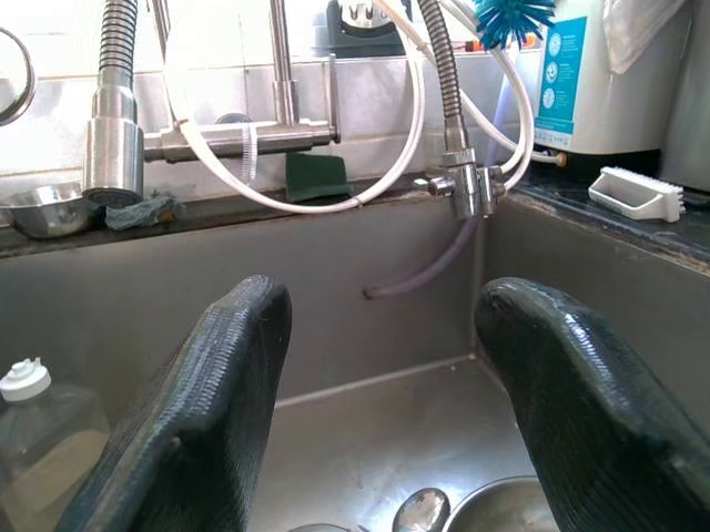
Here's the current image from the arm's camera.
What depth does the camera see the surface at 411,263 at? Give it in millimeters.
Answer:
481mm.
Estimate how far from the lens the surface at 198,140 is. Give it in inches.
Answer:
15in.
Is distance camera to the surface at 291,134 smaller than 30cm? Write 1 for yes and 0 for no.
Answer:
0
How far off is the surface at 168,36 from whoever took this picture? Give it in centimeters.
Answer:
37cm.
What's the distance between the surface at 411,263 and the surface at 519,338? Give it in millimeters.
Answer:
397mm.
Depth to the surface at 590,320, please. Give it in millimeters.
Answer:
72mm.
